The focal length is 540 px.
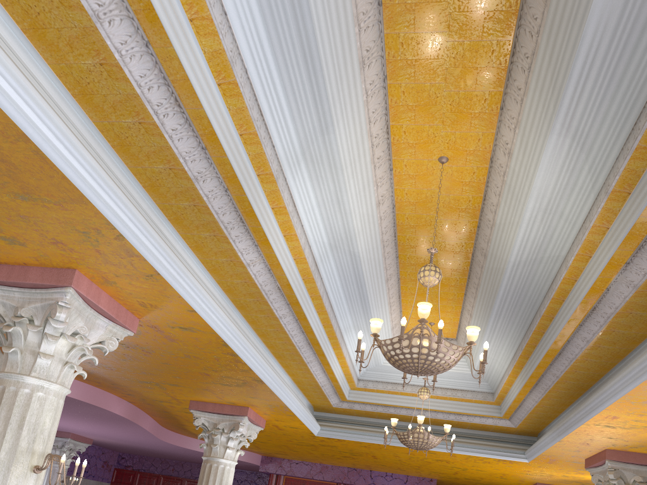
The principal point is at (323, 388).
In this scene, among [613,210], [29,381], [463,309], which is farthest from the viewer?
[463,309]

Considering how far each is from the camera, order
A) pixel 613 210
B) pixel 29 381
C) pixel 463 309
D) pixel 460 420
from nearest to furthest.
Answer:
pixel 613 210 < pixel 29 381 < pixel 463 309 < pixel 460 420

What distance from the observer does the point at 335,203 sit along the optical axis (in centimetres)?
505

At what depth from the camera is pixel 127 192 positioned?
3.81 m

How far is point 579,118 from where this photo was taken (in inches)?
144

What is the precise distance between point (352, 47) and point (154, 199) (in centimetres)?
182

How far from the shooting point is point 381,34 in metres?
3.81

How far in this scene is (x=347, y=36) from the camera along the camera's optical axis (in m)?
3.56

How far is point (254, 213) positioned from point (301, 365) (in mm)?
3868

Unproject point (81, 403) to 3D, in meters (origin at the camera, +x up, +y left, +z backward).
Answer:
(-0.26, 4.15, -9.27)

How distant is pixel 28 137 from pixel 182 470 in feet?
53.9

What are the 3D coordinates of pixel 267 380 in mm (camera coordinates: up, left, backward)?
(97, 734, -7106)

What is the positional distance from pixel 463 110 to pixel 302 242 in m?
1.80

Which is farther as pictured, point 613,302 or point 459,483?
point 459,483

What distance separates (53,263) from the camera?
433 centimetres

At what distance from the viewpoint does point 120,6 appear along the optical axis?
2.70m

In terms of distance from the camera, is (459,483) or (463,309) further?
(459,483)

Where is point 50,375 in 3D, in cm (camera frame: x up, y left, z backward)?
(11, 233, -462)

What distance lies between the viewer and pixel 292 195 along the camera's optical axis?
4.73m

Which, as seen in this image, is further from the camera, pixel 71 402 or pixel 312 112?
pixel 71 402

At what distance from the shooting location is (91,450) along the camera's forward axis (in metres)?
17.4

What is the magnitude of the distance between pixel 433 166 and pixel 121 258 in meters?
2.95

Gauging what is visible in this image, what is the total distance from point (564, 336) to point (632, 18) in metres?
3.37
